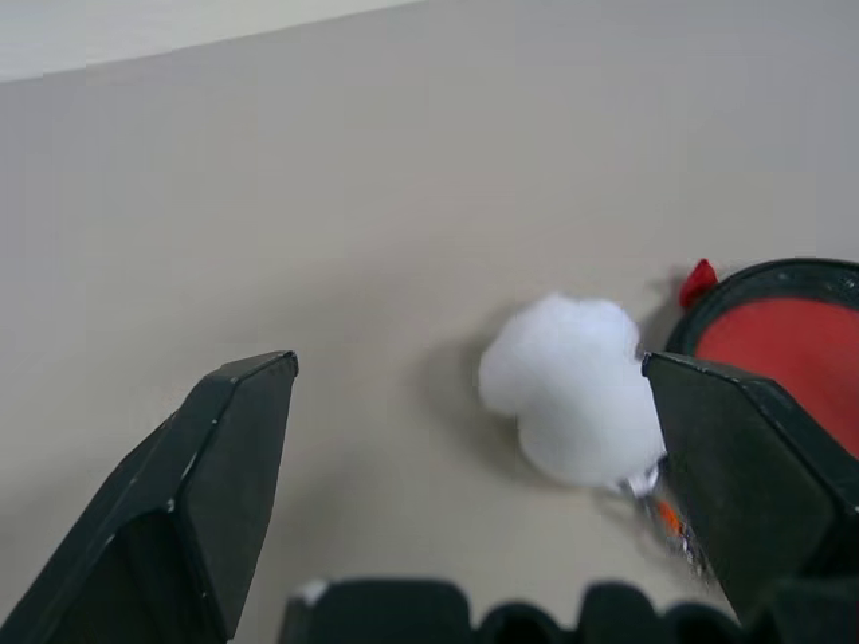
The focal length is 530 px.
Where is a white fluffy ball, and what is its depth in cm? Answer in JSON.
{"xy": [571, 383], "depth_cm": 17.3}
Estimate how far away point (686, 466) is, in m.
0.086
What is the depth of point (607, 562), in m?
0.164
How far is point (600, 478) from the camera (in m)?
0.171
